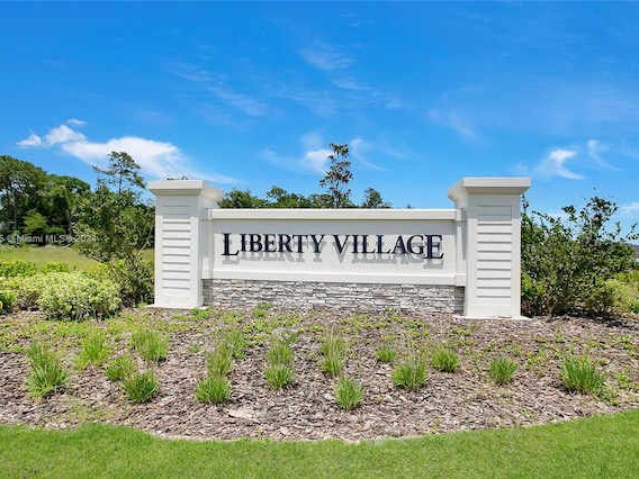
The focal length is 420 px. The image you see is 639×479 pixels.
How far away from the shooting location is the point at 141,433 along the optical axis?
3.43 m

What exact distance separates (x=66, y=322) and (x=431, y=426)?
6.06 meters

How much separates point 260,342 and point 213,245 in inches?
124

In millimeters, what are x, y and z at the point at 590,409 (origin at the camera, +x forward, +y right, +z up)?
(3985, 2528, -1594)

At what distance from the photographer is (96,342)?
16.4ft

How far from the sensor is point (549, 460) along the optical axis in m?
3.13

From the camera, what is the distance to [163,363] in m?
4.92

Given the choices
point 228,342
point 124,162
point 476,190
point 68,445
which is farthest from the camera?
point 124,162

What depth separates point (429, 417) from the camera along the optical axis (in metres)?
3.74

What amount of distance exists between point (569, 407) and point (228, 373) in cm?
338

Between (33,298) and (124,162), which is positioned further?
(124,162)

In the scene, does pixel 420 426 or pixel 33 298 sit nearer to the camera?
pixel 420 426

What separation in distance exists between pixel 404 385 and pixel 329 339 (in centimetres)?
131

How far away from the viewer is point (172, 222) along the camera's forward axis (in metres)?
8.03

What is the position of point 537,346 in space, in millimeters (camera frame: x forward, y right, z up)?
(5649, 2889, -1428)

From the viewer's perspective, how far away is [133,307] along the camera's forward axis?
8.06 meters

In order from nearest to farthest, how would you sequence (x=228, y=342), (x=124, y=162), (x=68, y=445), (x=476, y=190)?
(x=68, y=445), (x=228, y=342), (x=476, y=190), (x=124, y=162)

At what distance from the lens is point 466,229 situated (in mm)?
7473

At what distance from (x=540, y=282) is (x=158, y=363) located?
658 centimetres

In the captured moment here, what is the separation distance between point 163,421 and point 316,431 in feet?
4.40

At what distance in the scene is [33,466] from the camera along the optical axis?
3050 millimetres

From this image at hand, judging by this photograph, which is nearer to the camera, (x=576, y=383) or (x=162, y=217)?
(x=576, y=383)

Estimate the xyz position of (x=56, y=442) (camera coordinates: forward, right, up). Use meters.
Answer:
(3.34, -2.11, -1.63)
